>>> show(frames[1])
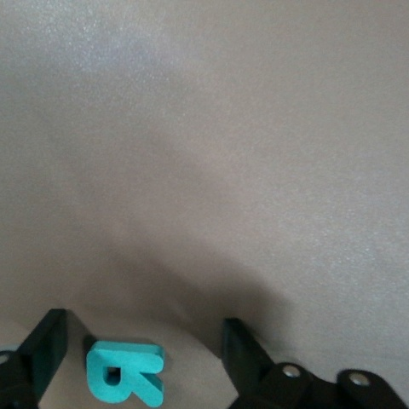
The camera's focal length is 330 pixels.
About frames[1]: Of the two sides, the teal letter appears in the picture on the left.
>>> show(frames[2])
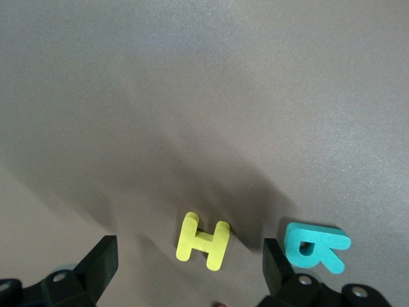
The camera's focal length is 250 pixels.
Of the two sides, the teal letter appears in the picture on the right.
